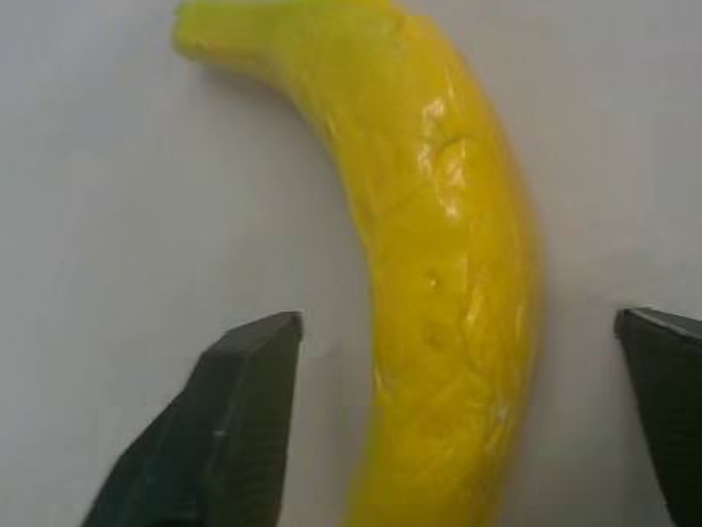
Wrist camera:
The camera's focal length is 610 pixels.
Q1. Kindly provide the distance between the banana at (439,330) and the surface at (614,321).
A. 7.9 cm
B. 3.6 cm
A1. B

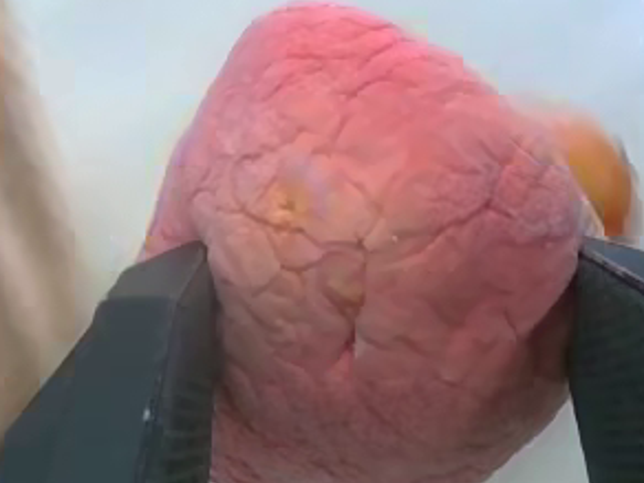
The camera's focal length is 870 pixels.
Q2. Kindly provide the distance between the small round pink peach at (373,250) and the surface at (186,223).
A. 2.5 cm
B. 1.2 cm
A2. A

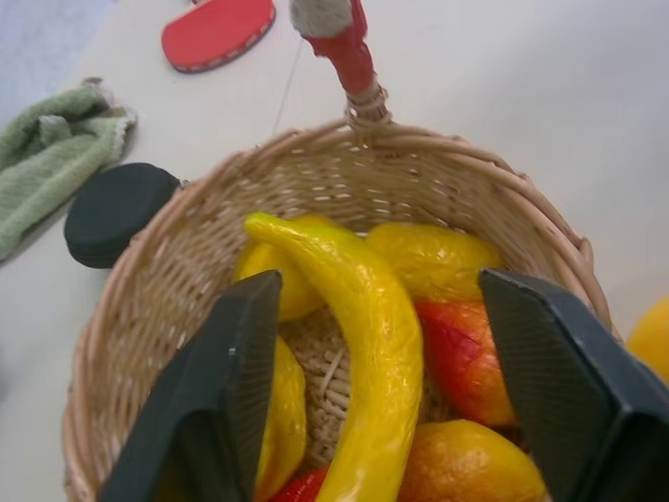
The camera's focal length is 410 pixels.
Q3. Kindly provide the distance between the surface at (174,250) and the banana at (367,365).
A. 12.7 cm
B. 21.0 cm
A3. A

